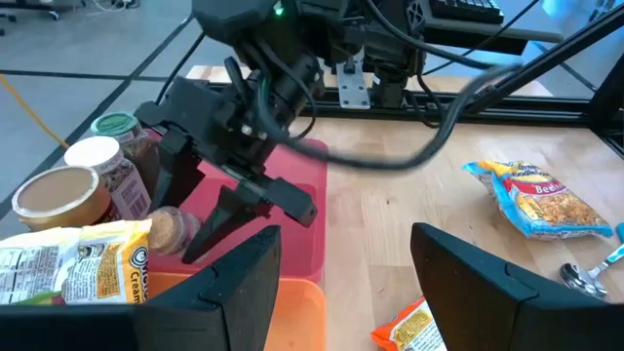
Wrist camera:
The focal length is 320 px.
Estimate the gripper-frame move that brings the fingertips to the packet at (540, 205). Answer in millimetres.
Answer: right 242 mm, down 92 mm and forward 223 mm
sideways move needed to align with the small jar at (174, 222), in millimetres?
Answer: left 121 mm
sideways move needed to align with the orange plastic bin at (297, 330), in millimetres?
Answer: left 26 mm
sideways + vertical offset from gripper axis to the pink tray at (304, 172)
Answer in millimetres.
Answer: left 24 mm and down 79 mm
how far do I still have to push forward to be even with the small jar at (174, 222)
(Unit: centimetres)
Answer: 12.4 cm
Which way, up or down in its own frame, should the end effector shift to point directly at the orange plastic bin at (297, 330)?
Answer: down
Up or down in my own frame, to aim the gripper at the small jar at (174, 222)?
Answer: down
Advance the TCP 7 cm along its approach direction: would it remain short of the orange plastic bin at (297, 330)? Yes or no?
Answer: yes
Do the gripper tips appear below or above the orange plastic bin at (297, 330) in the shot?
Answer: above
